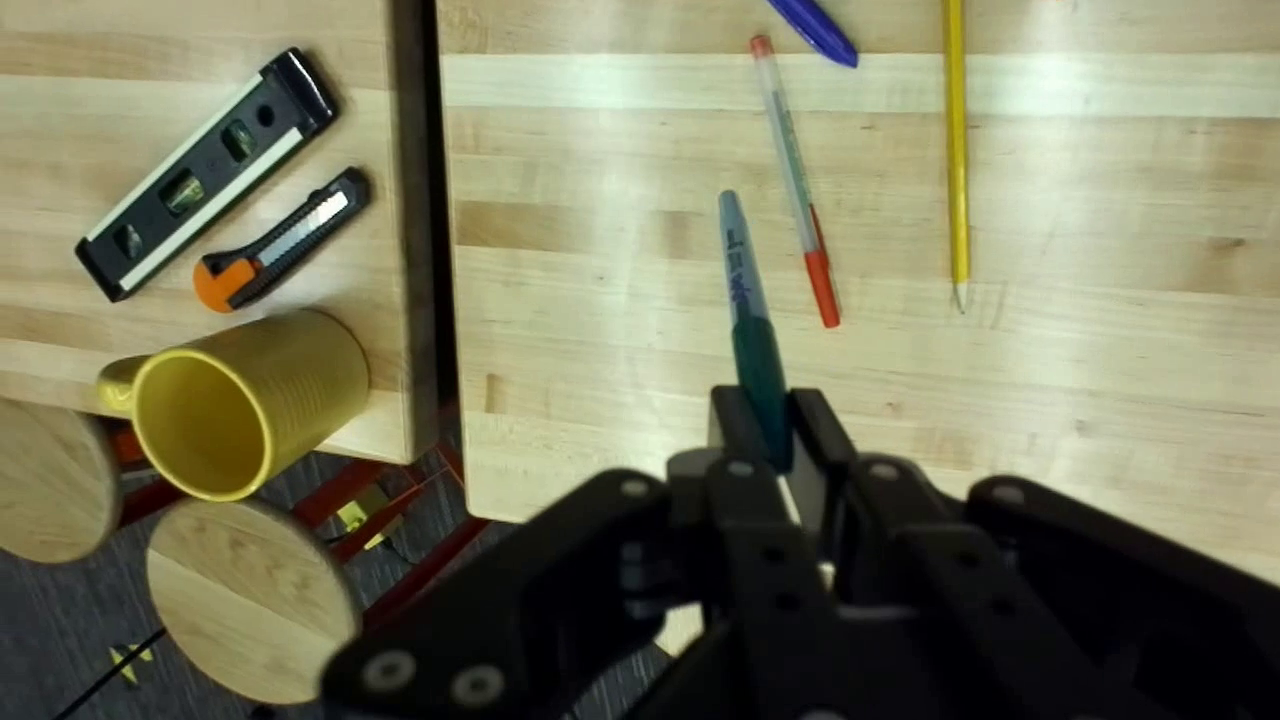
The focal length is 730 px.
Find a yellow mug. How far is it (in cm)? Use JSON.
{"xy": [299, 384], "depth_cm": 40.5}
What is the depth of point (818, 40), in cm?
34.7
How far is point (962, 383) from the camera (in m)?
0.39
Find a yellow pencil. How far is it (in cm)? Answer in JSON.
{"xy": [955, 150], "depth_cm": 34.9}
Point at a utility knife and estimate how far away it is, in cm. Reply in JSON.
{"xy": [284, 240], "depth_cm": 44.1}
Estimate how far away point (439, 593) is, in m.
0.09
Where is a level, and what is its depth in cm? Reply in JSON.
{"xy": [204, 180], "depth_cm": 43.4}
